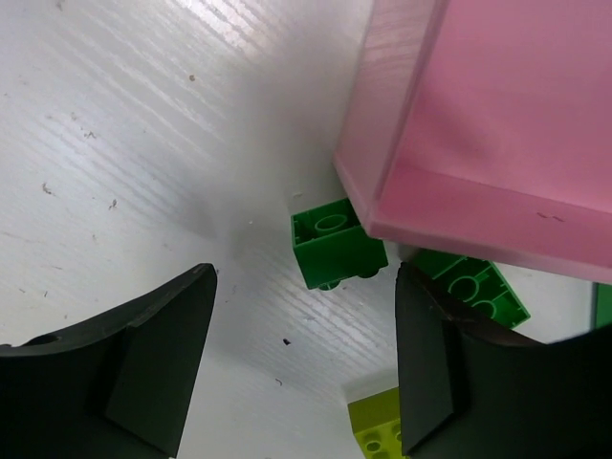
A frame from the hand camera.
Robot, is the yellow-green brick located at (378, 431) under 5 centimeters from your finger tips?

nope

Need to know: does aligning with the dark green brick located at (337, 251) require a leftward move of the jaws?

nope

